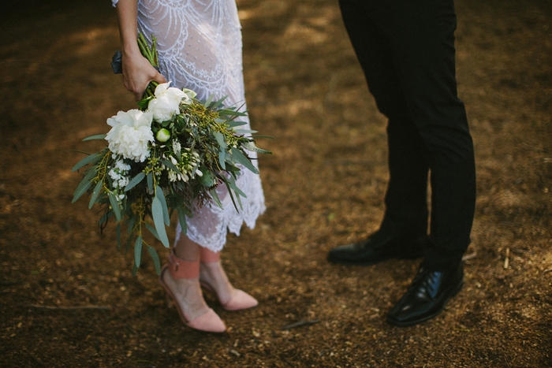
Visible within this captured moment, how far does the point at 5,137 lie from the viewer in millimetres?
3309

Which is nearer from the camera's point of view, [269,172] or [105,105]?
[269,172]

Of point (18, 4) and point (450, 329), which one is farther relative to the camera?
point (18, 4)

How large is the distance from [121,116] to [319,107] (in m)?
2.48

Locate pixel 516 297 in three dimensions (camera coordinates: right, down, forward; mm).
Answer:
(1008, 477, 1886)

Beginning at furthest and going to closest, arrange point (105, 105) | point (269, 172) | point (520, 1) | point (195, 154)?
point (520, 1), point (105, 105), point (269, 172), point (195, 154)

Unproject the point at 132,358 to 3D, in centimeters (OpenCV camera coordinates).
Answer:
(-56, 69, 177)

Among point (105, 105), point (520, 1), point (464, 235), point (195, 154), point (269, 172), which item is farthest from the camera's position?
point (520, 1)

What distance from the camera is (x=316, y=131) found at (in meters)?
3.38

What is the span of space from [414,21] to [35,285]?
6.52 ft

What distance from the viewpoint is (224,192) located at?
170 centimetres

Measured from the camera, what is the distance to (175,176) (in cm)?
134

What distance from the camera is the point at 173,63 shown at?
5.00ft

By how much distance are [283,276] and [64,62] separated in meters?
3.42

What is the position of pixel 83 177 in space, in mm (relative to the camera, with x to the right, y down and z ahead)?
(-613, -20, 1435)

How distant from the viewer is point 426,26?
58.7 inches

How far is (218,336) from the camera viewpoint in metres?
1.89

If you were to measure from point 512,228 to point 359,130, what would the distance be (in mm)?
1367

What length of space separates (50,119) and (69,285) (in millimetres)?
1902

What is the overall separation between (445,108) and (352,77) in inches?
98.7

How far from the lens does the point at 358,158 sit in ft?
10.0

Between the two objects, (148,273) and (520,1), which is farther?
(520,1)

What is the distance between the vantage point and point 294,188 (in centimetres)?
287
